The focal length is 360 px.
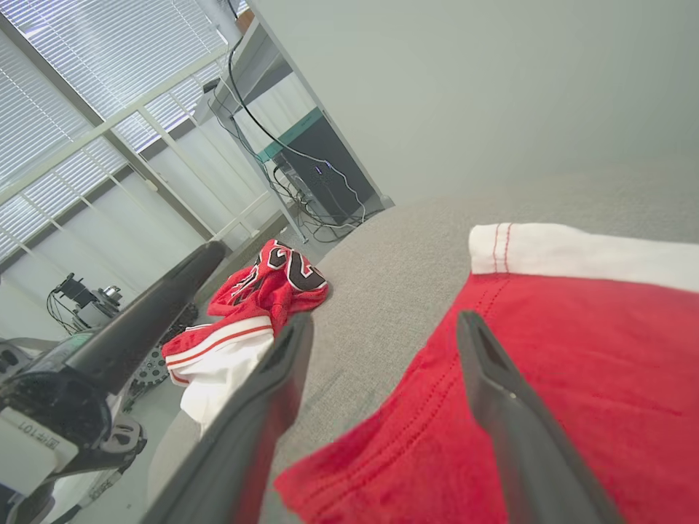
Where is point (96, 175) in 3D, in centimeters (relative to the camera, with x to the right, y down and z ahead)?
(-167.2, -57.0, 254.1)

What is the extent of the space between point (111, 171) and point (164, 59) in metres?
0.832

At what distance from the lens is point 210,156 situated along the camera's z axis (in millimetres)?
2679

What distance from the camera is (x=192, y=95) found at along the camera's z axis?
2657mm

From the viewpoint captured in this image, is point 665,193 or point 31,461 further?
point 665,193

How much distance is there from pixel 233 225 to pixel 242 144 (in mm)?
995

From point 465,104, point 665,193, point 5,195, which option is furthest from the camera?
point 5,195

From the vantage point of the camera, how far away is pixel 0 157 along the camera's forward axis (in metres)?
2.244

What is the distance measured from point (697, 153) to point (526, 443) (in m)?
0.314

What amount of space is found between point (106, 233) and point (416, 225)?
278.3cm

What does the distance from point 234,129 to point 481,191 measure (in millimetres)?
1661

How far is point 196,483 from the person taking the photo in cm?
5.7

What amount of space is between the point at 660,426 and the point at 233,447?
13.8 centimetres

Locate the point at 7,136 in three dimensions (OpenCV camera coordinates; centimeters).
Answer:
(-199.9, -73.3, 224.6)

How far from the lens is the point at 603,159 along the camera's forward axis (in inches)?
21.43

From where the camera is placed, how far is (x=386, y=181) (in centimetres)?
99.3

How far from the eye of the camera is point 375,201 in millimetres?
1874

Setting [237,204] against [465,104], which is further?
[237,204]

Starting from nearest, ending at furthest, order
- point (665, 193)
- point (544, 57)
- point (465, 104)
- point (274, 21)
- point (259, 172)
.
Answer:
point (665, 193), point (544, 57), point (465, 104), point (274, 21), point (259, 172)

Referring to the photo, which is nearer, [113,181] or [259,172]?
[259,172]

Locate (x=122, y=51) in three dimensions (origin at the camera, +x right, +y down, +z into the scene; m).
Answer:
(-1.435, -1.333, 2.458)

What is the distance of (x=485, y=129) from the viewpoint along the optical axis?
26.14 inches

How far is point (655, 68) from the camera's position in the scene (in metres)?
0.427
